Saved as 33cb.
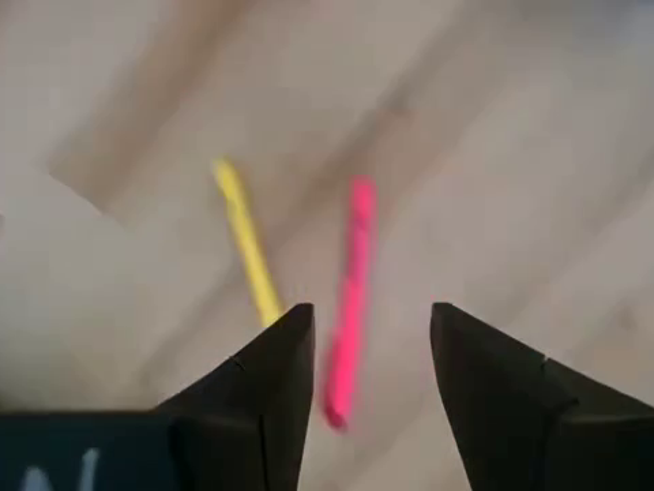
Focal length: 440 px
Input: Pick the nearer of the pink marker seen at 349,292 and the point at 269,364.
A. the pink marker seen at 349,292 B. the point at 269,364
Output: B
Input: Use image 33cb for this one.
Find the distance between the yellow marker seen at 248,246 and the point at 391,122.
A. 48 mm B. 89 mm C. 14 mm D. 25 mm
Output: B
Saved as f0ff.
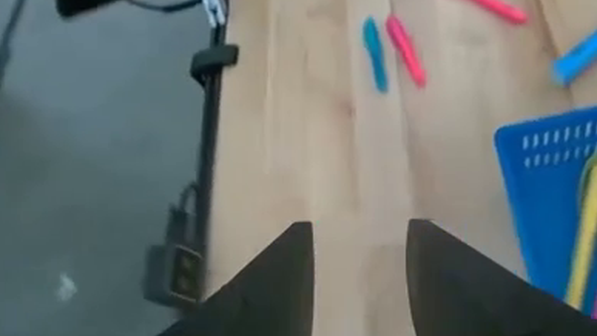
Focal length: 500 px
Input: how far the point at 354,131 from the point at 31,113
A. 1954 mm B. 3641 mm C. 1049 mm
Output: A
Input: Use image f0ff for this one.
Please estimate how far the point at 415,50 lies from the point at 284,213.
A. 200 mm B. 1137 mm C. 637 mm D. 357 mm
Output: A
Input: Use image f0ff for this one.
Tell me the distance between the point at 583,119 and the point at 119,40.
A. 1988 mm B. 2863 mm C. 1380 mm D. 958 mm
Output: A
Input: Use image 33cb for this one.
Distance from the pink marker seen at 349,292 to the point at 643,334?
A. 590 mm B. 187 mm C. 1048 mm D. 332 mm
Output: B
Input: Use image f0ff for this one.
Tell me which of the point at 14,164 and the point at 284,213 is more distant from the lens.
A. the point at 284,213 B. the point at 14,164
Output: B
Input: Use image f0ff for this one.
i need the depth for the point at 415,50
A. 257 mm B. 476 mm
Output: B
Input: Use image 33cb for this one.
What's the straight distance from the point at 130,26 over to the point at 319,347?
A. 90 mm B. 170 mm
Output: B
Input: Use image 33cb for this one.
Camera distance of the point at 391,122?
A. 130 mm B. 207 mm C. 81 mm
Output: B
